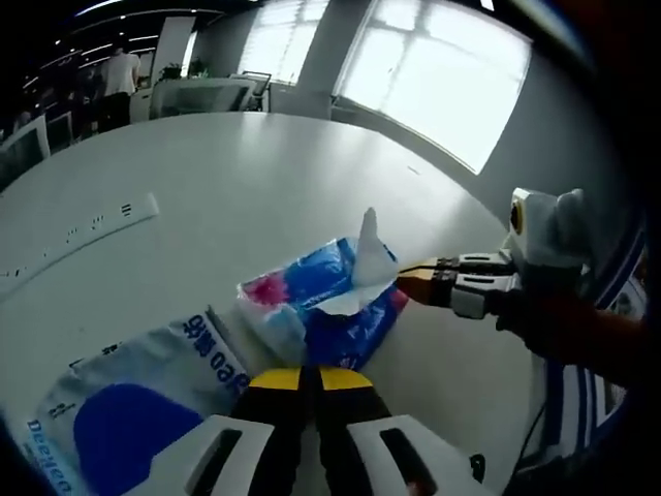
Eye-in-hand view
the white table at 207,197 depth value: 24.8 centimeters
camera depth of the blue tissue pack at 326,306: 12.8 centimeters
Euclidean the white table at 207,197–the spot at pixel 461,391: 37.4 centimeters
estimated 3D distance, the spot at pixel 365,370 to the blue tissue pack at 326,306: 7.7 centimeters
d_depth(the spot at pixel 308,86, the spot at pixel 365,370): 196.9 centimeters
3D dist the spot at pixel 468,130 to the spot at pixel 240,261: 210.3 centimeters
